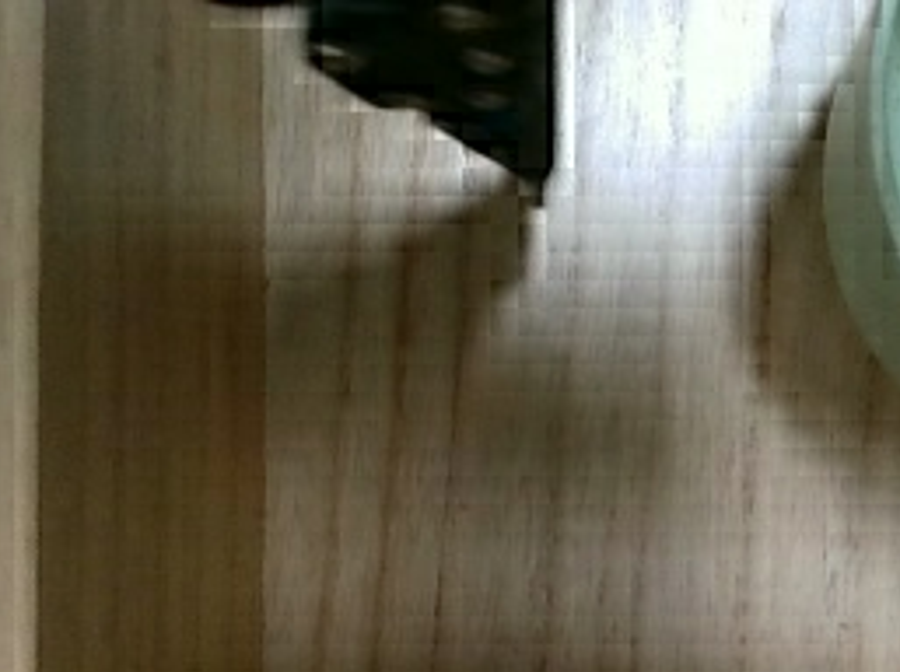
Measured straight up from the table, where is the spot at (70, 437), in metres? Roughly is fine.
0.08m
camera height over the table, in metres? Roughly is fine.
0.20m
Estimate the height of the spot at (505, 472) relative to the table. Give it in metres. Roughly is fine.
0.00m
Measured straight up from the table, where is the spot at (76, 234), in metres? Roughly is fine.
0.08m
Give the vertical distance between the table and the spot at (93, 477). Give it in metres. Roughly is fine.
0.07m
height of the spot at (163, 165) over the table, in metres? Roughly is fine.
0.05m
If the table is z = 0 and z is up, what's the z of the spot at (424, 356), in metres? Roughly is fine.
0.00m
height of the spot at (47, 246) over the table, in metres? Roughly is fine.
0.09m
